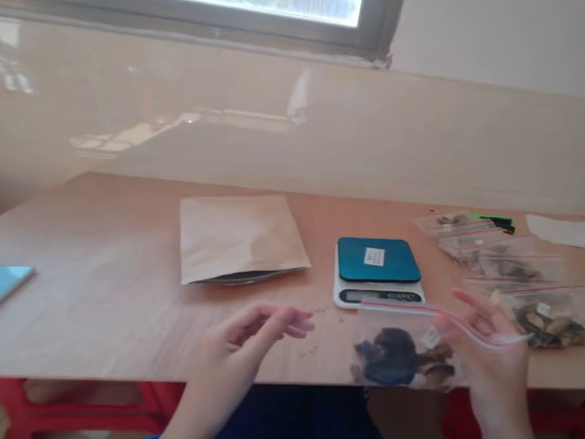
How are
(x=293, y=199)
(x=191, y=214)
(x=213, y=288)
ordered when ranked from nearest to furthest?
(x=213, y=288), (x=191, y=214), (x=293, y=199)

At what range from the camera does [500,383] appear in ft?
0.840

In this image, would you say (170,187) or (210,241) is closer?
(210,241)

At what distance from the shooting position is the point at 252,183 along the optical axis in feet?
2.407

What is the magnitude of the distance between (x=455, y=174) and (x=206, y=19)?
2.019 feet

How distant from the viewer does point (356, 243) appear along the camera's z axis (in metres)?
0.586

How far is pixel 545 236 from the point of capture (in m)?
0.659

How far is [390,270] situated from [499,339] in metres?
0.260

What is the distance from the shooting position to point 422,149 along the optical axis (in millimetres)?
678

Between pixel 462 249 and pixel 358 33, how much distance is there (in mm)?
547

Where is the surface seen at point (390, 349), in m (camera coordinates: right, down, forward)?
(0.089, 0.154, 0.306)

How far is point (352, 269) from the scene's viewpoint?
20.84 inches

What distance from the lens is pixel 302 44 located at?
0.594 metres

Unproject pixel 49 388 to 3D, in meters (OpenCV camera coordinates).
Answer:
(-0.564, 0.538, 1.034)

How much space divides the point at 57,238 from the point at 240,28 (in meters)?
0.549

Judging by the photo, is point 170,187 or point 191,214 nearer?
point 191,214

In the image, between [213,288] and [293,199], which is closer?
[213,288]

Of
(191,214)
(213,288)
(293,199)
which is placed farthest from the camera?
(293,199)

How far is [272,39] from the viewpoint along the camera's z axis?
601mm

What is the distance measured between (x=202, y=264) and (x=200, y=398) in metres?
0.273

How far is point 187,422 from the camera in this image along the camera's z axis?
26.9cm

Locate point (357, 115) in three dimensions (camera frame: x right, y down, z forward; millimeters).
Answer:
(173, -368, 862)

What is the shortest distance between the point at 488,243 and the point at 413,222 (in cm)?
15.6
